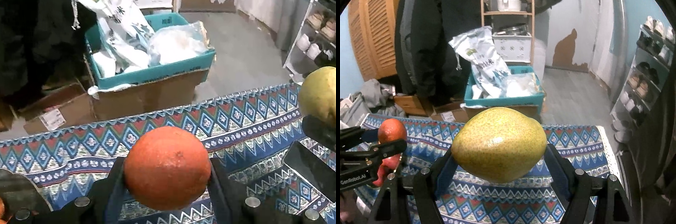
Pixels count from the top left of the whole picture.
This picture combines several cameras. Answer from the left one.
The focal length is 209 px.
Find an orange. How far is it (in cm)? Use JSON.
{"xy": [167, 167], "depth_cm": 9.4}
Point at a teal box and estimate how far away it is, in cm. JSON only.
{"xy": [161, 69], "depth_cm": 54.1}
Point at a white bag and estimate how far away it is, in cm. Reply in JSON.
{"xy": [113, 9], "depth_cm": 47.4}
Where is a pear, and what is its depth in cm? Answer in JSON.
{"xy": [329, 97], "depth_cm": 12.1}
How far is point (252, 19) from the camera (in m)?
1.669
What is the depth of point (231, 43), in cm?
137.5
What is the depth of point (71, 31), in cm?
52.2
